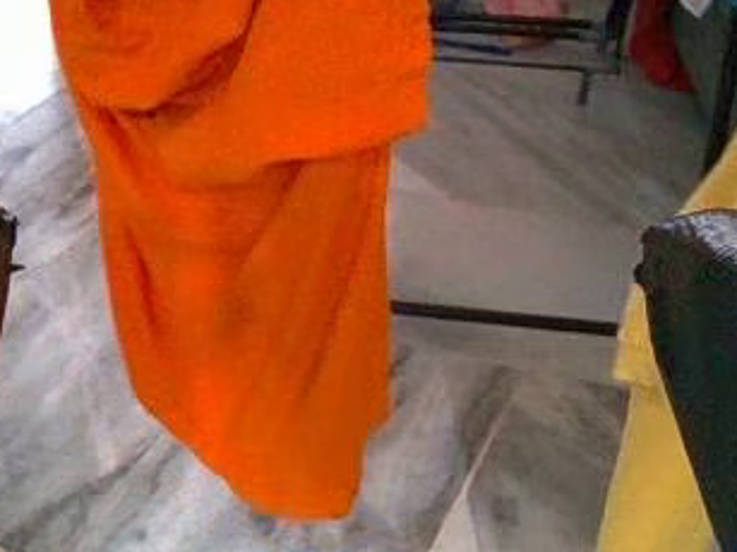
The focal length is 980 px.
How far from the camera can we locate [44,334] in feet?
3.82

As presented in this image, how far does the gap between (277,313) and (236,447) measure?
129mm

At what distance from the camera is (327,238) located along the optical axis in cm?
55.1

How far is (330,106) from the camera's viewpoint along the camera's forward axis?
1.608ft

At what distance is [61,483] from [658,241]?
38.90 inches

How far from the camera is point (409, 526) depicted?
1001 mm

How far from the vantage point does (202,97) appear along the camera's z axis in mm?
533

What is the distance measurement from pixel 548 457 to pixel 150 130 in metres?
0.67

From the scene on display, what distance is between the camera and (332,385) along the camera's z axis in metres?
0.62

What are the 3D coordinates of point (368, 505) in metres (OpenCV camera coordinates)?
(-0.002, 0.231, 1.017)

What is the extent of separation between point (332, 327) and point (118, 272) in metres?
0.18

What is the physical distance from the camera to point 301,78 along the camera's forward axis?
48.8cm

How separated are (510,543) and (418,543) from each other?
89mm

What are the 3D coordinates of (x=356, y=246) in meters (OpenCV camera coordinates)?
(-0.007, -0.017, 0.557)

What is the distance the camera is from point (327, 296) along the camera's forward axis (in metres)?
0.58

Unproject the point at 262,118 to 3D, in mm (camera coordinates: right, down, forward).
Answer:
(-55, -82, 504)

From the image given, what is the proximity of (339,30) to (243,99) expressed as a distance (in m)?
0.07

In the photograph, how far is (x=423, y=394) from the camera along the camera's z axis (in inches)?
44.93
